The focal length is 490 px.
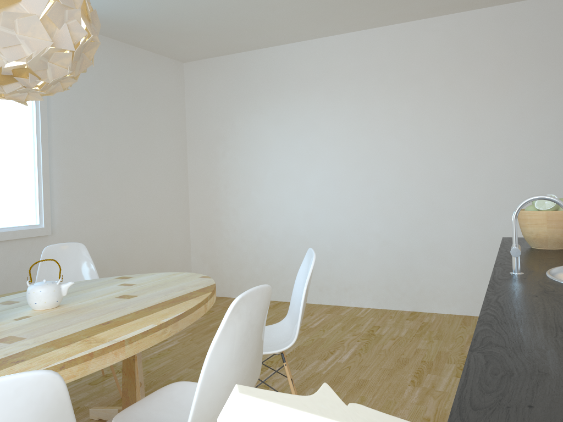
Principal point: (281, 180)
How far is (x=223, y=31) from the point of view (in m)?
4.59

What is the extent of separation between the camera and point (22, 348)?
5.15ft

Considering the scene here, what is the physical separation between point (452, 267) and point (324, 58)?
2.36 metres

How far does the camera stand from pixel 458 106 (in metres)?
4.35

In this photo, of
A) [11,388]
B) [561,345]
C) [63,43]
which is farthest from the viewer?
[63,43]

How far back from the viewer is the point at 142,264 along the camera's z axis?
493 centimetres

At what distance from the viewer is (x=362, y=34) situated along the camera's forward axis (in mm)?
4739

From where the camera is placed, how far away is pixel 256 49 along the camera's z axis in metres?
5.24

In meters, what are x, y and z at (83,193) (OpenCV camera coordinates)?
(-1.75, 0.11, 4.31)

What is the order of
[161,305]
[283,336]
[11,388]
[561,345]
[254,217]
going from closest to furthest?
[561,345]
[11,388]
[161,305]
[283,336]
[254,217]

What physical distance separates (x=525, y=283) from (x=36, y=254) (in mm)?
3694

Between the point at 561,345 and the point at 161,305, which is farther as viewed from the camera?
the point at 161,305

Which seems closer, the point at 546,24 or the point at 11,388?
the point at 11,388

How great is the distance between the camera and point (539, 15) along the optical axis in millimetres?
4066

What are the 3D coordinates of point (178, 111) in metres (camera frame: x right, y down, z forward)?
(-1.18, -0.79, 5.56)

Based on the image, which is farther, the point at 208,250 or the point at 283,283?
the point at 208,250

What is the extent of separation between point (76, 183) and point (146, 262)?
3.84ft

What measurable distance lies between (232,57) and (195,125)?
88 centimetres

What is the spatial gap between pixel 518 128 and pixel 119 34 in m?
3.68

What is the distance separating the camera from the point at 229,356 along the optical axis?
4.79ft

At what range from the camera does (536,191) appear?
161 inches

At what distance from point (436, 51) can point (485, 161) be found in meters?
1.10

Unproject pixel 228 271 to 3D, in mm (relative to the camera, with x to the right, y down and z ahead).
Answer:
(-586, 1014, 5430)
